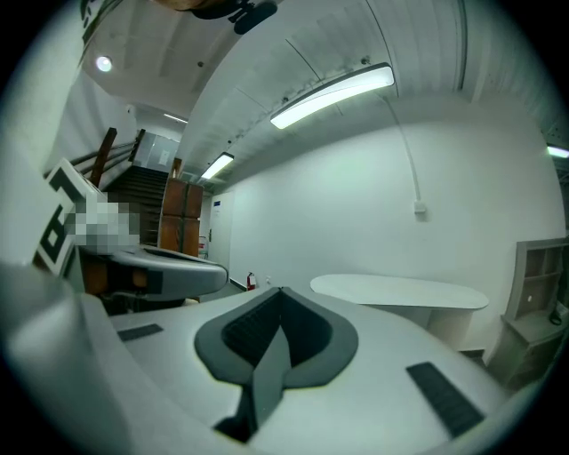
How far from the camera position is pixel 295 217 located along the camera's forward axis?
1673 millimetres

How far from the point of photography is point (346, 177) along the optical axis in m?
1.271

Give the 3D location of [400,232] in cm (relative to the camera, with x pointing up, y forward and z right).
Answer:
(-7.0, 90.9, 96.5)

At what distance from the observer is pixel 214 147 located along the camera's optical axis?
2118mm

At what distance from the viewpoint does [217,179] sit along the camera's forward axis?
116.19 inches

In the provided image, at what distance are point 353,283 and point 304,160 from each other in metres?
1.516

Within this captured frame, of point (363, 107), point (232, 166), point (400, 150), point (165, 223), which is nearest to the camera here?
point (165, 223)

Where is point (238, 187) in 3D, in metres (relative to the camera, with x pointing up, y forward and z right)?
(0.785, 2.789, -0.988)

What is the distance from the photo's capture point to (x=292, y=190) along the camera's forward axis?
68.91 inches

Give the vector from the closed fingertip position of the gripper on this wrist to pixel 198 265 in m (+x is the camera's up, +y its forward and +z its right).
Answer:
(0.015, 0.003, -0.072)

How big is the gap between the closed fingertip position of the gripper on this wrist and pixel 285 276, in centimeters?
171.0

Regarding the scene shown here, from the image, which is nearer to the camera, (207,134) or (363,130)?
(363,130)

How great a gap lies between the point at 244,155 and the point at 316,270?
2419mm

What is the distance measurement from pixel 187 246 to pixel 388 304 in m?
0.976

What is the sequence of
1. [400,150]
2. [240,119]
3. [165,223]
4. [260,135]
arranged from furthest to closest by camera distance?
[260,135] → [240,119] → [400,150] → [165,223]

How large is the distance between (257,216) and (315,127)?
1606 millimetres

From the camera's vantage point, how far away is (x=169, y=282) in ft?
0.276

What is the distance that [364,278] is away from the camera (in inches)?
37.46

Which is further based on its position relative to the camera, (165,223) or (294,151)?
(294,151)

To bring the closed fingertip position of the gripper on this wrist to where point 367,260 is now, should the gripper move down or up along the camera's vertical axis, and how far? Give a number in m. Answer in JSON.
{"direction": "down", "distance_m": 0.279}

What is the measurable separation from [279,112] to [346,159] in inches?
32.76

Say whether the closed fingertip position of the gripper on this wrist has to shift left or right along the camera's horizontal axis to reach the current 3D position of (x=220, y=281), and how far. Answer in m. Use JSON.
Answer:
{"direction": "left", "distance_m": 0.058}

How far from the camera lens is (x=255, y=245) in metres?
2.179

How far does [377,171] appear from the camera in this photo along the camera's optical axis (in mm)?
1063

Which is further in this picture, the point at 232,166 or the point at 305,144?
the point at 232,166

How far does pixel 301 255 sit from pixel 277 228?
20.79 inches

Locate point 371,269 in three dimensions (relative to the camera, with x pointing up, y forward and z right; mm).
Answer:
(-409, 1042, 776)
